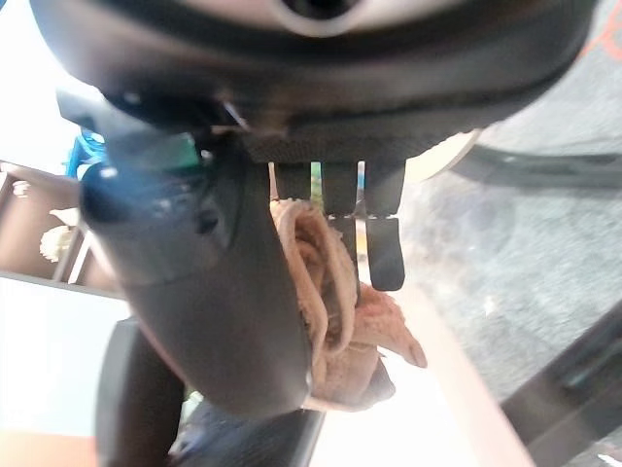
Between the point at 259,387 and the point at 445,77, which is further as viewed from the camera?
the point at 259,387

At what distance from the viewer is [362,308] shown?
123 millimetres

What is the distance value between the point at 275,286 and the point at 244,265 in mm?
11

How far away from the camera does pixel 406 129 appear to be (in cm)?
5.3

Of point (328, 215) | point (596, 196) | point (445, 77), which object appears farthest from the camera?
point (596, 196)

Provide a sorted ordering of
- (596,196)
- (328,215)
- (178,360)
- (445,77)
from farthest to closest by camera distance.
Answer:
(596,196) > (328,215) > (178,360) > (445,77)

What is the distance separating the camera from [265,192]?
65 millimetres

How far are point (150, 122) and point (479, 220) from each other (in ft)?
2.668

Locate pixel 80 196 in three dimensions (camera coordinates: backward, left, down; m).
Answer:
(-0.053, 0.041, -0.008)

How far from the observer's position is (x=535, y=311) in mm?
532

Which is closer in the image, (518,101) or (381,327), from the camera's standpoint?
(518,101)

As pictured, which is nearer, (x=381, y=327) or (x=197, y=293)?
(x=197, y=293)

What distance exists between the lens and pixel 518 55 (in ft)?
0.134

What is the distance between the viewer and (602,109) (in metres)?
0.563

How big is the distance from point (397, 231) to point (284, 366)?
2.95 inches

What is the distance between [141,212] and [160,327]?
0.027 metres

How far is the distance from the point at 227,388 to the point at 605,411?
25.8 cm

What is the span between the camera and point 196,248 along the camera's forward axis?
2.18 inches

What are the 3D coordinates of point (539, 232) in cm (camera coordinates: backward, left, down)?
(-58.2, -45.8, -2.1)

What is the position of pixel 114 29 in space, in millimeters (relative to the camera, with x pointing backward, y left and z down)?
(-38, 25, -28)

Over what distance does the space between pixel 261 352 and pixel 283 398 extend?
20mm

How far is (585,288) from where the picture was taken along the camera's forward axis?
47.4cm

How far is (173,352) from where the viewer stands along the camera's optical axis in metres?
0.069
